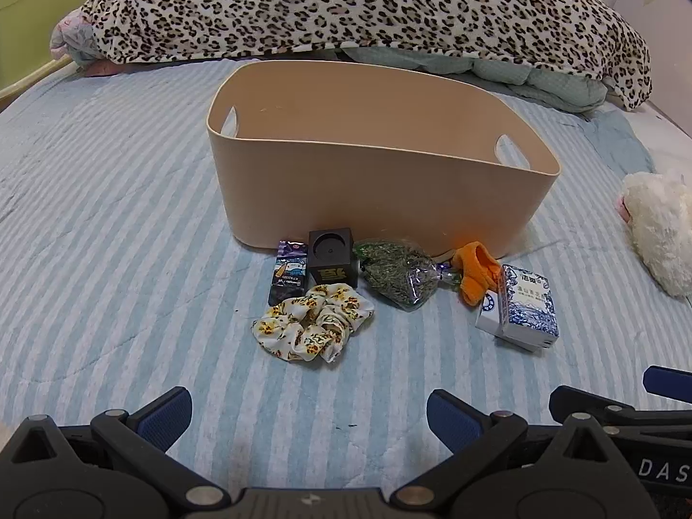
**Question:** Teleop here, how wide is the black cube seen at 332,256 so I can set the jaws?
**Answer:** 3.6 cm

**Question:** Need the farther of the leopard-print blanket seen at 358,26 and the blue-and-white tissue pack seen at 524,307 from the camera.
**Answer:** the leopard-print blanket

**Question:** What's the depth to the small dark card pack seen at 286,277?
**Answer:** 26.2 cm

**Question:** depth of the floral scrunchie seen at 312,322
**Answer:** 25.0 cm

